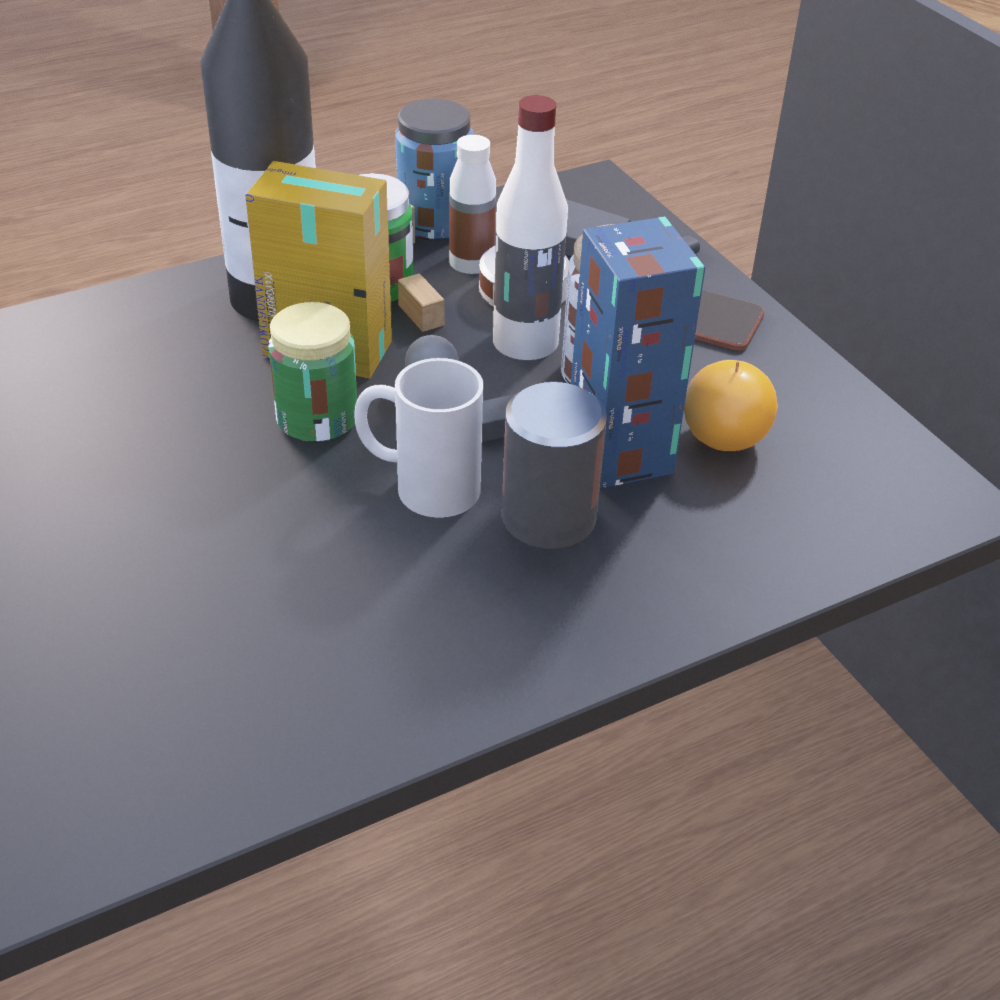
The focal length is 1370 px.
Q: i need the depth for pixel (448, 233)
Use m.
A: Approximately 1.36 meters.
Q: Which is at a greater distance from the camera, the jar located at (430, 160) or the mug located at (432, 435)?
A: That would be the jar.
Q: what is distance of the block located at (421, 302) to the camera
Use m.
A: I'd estimate 1.23 meters.
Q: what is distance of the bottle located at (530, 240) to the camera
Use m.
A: 1.14 meters or so.
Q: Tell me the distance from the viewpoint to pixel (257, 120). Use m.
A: 1.12 meters.
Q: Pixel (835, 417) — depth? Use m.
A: Maybe 1.18 meters.
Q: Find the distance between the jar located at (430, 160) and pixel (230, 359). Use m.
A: Roughly 0.28 meters in a straight line.
